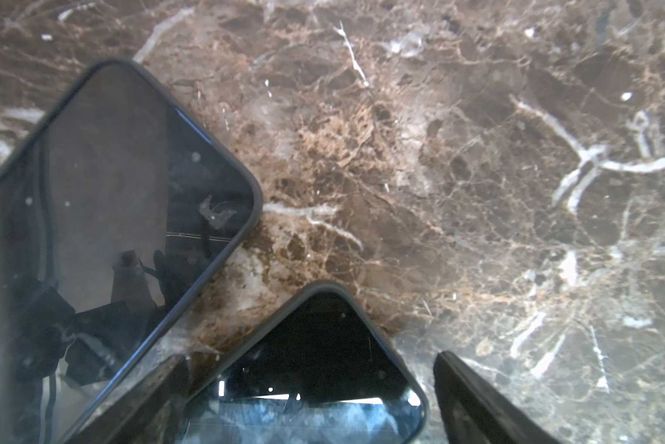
(1) To point the jaws dead-on at the black phone case seen at (46, 120), how much should they move horizontally and vertically in the tool frame? Round it. Reply in plain English.
Solution: To line the gripper up with the black phone case seen at (46, 120), it should move 9 cm to the left and 8 cm up.
(2) From the tips of the fingers, how far forward along the approach axis is the black phone case seen at (46, 120)? Round it. Reply in plain English.
Solution: Ignoring sideways offset, the black phone case seen at (46, 120) is ahead of the fingertips along the gripper's axis by 3 cm.
